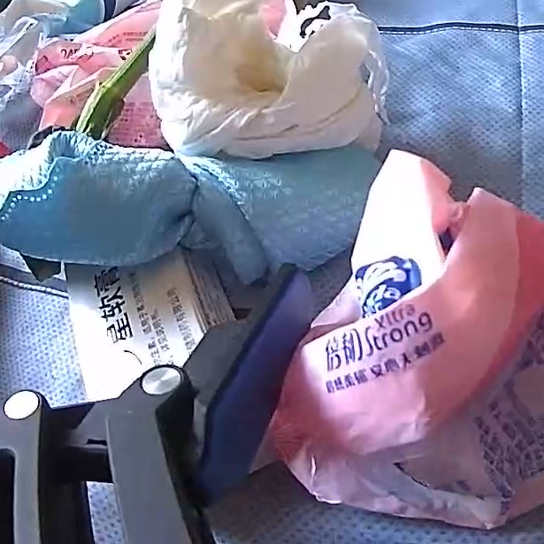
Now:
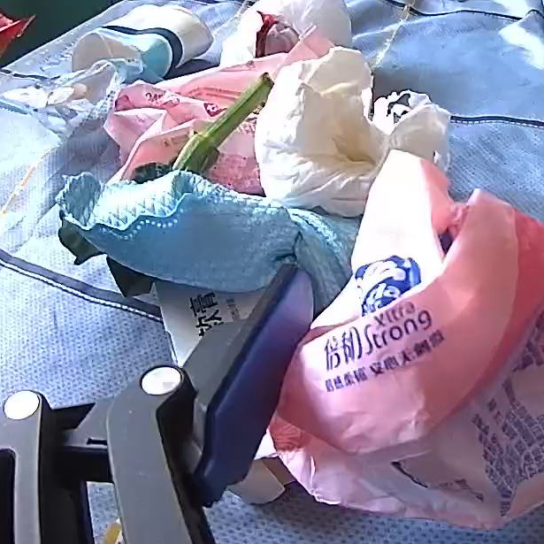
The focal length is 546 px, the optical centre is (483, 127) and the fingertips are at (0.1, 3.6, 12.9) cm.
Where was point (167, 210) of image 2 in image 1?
[42, 180]
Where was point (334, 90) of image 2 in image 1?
[228, 12]
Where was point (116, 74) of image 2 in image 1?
[41, 36]
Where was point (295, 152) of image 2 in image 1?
[188, 90]
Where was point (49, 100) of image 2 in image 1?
out of view
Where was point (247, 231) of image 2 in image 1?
[130, 192]
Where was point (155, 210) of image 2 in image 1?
[32, 182]
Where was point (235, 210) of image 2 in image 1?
[116, 169]
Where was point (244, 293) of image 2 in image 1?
[142, 265]
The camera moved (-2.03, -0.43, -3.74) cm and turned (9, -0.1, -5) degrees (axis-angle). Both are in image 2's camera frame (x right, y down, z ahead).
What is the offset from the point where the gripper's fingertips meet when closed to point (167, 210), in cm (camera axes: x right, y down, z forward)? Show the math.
Match in image 1: (42, 180)
Lens distortion: too large to triangulate
Depth by eye ≈ 14.0 cm
Right of the camera ≈ -9.3 cm
Down from the camera ≈ 2.4 cm
Offset = (right, down, depth) - fingertips = (-9.3, 2.4, 14.0) - (0.1, 3.6, 12.9) = (-9.4, -1.2, 1.1) cm
Between the fingers? no
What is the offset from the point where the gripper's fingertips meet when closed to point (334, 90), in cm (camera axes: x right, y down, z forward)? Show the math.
Match in image 1: (228, 12)
Lens distortion: too large to triangulate
Depth by eye ≈ 18.3 cm
Right of the camera = (x - centre x) · depth / focal length = (334 - 483) · 18.3 / 546 = -5.0 cm
Down from the camera = (y - centre y) · depth / focal length = (90 - 127) · 18.3 / 546 = -1.2 cm
Offset = (right, down, depth) - fingertips = (-5.0, -1.2, 18.3) - (0.1, 3.6, 12.9) = (-5.1, -4.8, 5.4) cm
Between the fingers? no
